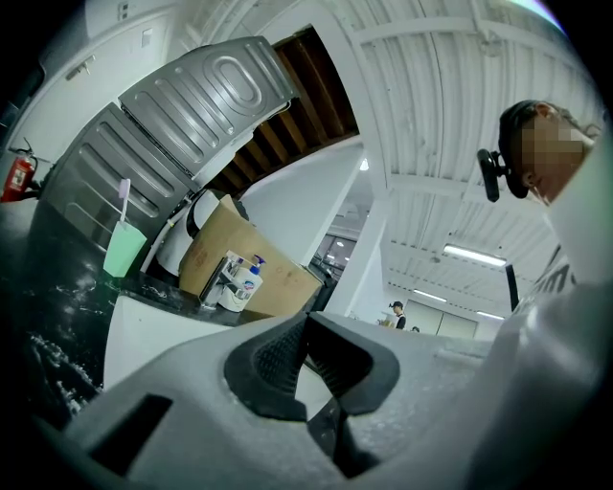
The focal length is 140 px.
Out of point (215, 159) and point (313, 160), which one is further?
point (313, 160)

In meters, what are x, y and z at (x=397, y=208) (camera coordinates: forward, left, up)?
(2.282, -1.610, 0.608)

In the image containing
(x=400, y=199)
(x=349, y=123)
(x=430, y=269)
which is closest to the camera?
(x=349, y=123)

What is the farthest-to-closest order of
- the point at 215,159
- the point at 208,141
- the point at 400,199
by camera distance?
the point at 400,199 → the point at 215,159 → the point at 208,141

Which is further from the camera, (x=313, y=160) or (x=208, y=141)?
(x=313, y=160)

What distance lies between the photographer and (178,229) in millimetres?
976

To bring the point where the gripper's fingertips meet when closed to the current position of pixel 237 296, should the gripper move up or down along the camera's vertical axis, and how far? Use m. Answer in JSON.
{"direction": "down", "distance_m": 0.065}

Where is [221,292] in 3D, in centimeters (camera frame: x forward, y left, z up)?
(37.3, 24.5, -14.4)

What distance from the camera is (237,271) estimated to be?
42.8cm

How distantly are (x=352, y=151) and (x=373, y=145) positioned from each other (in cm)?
24.9

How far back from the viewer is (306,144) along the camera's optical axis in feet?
5.452

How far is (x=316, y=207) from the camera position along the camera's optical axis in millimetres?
1285

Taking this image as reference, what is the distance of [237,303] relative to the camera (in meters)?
0.423

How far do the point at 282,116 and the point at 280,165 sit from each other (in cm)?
63.1

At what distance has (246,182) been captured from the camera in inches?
78.97

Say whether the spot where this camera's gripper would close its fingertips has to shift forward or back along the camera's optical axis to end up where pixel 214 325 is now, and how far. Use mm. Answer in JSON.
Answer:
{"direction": "forward", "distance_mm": 191}

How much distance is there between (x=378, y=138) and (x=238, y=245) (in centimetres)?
170.4

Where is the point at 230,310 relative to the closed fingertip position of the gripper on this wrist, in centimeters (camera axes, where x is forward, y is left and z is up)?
(30.2, 25.4, -16.7)

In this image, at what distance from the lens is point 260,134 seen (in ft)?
4.775

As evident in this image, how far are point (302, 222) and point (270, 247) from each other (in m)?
0.785

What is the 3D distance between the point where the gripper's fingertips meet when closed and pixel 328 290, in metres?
1.878

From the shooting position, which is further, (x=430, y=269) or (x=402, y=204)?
(x=430, y=269)

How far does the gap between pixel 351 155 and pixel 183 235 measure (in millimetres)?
1864

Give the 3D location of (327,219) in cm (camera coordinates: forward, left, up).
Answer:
(116.4, -16.6, 18.7)

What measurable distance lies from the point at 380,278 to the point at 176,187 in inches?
225.99

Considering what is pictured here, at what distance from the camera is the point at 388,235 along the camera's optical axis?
2.993 metres

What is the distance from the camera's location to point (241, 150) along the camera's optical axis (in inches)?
64.14
